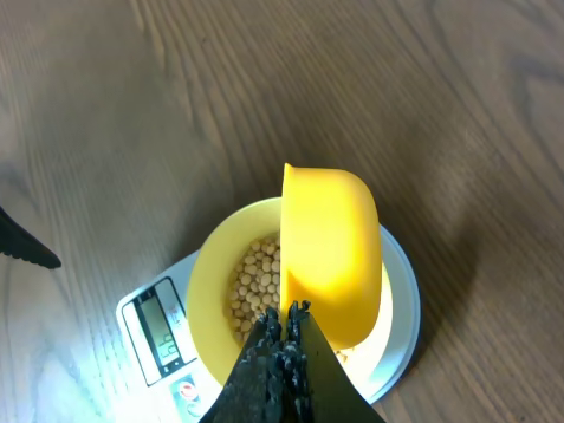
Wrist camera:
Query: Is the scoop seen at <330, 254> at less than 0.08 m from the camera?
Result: No
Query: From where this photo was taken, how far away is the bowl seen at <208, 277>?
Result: 24.4 cm
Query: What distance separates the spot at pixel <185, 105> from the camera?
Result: 37.0 cm
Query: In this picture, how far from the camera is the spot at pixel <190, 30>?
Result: 39.3 cm
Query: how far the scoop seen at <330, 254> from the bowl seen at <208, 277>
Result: 15.0 cm
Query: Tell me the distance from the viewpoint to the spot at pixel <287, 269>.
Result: 10.7 cm
